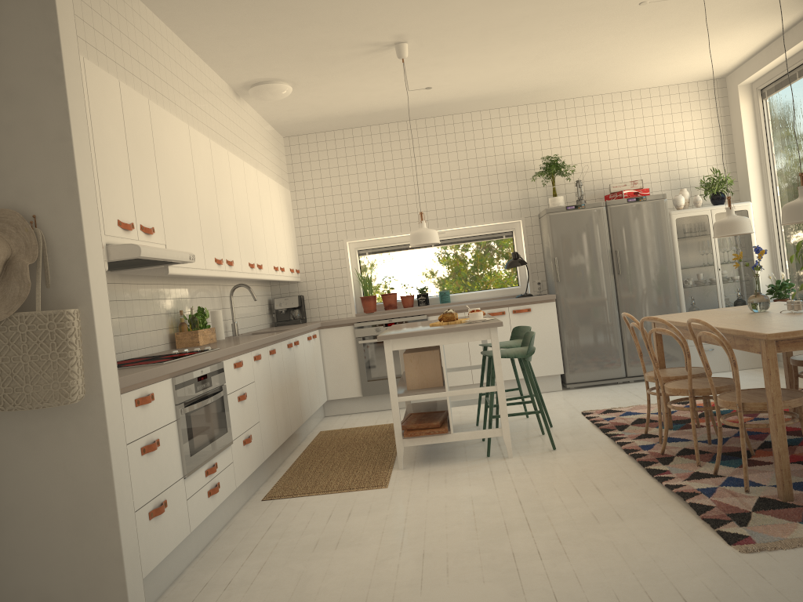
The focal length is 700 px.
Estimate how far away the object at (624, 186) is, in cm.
685.9
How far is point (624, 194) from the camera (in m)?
6.815
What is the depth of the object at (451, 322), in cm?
486.7
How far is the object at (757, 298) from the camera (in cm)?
404.7
